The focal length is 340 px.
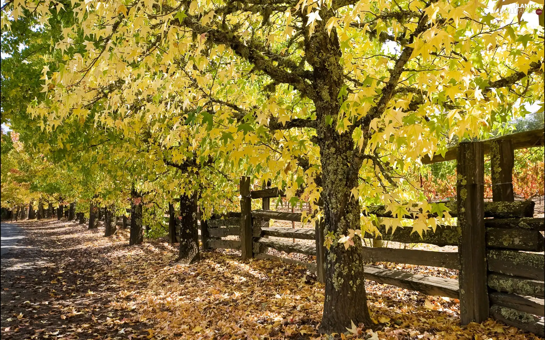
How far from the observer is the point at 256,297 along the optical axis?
5836 millimetres

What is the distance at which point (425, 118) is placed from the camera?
11.7ft

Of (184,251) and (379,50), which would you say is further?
(184,251)

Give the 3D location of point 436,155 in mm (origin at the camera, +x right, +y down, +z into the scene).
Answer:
(2149, -184, 4422)

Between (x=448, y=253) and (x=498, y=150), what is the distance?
1.42 metres

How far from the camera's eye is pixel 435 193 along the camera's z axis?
36.9 ft

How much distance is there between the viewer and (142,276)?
8.51 m

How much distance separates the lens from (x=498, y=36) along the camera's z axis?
372 centimetres

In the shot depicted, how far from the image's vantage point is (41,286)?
8.05 meters

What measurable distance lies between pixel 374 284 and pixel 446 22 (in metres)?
4.76

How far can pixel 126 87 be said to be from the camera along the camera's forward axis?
16.6 ft

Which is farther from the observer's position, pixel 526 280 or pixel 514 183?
pixel 514 183

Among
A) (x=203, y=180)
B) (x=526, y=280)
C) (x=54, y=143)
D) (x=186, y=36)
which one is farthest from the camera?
(x=203, y=180)

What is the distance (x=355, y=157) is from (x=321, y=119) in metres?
0.60

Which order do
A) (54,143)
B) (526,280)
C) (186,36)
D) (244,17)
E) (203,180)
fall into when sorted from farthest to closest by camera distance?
(203,180) → (54,143) → (244,17) → (186,36) → (526,280)

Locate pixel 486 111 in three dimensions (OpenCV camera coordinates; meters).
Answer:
(2.02, -0.55, 3.18)

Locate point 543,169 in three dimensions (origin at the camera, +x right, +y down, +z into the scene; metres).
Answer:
(4.10, -0.01, 5.12)

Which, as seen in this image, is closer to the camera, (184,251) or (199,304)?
(199,304)

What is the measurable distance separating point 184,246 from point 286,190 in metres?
6.29

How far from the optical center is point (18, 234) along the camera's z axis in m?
23.2

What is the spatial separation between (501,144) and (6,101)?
9.06 metres

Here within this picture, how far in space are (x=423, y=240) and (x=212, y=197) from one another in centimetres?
524

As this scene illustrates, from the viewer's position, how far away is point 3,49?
772cm
